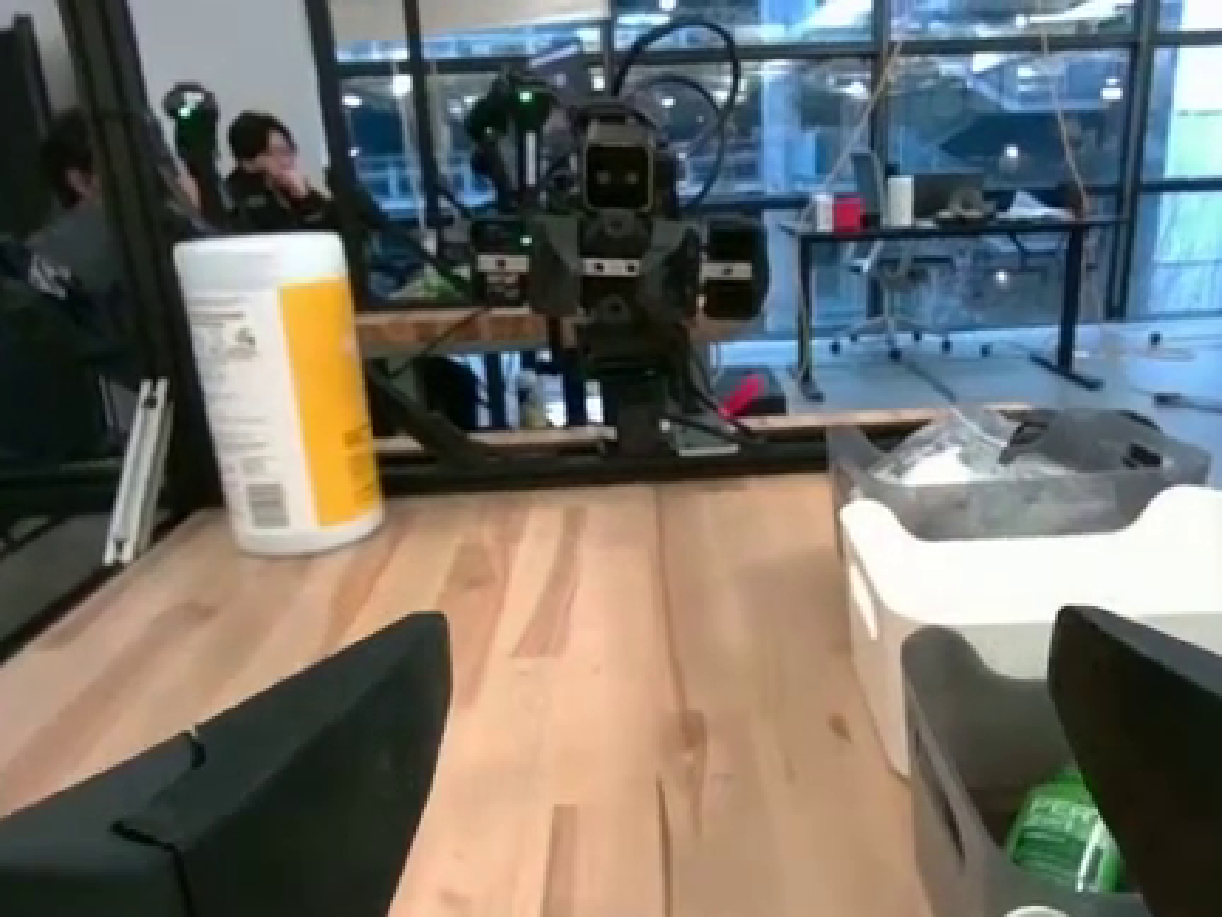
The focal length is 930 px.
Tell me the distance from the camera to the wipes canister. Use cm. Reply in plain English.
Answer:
From the look of it, the wipes canister is 61.1 centimeters from the camera.
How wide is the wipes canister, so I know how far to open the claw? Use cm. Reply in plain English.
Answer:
Side to side, the width of the wipes canister is about 10.4 centimeters.
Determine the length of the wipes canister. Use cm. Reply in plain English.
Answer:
The estimated length of the wipes canister is 21.3 centimeters.
